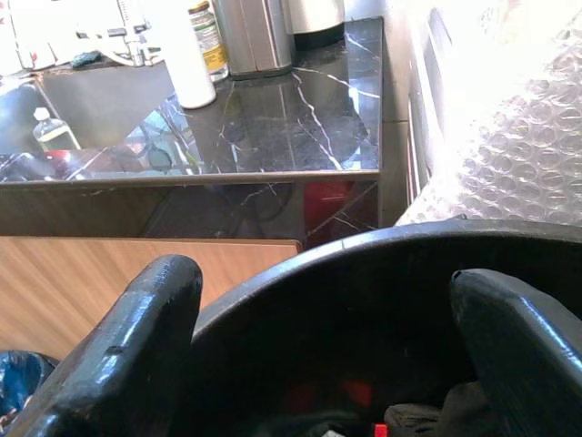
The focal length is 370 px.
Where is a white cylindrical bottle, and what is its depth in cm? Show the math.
Location: (186, 65)
Opposite edges: (163, 57), (200, 46)
Apparent span = sqrt((200 - 163)**2 + (57 - 46)**2) = 39 px
Real span ~ 5.5 cm
Distance = focal length * real span / apparent span = 370 * 5.5 / 39 = 52.2 cm
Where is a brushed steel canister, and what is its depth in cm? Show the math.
Location: (254, 37)
Opposite edges: (223, 41), (284, 26)
Apparent span = sqrt((284 - 223)**2 + (41 - 26)**2) = 63 px
Real span ~ 10.0 cm
Distance = focal length * real span / apparent span = 370 * 10.0 / 63 = 58.7 cm
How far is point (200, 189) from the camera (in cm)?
42.7
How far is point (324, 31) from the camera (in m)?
0.65
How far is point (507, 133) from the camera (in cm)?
15.6
